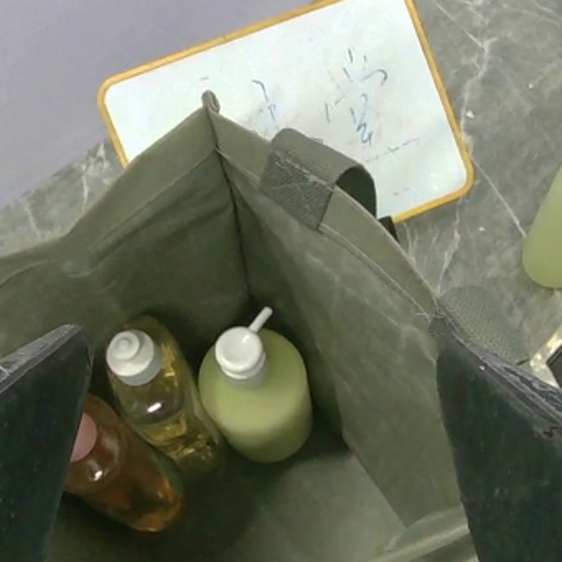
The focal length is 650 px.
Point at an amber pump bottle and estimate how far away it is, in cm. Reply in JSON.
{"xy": [116, 472], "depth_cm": 39.1}
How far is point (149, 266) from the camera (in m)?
0.406
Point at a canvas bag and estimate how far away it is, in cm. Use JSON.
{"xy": [299, 554], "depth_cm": 49.3}
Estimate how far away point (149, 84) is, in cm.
56.8
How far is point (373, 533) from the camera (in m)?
0.489
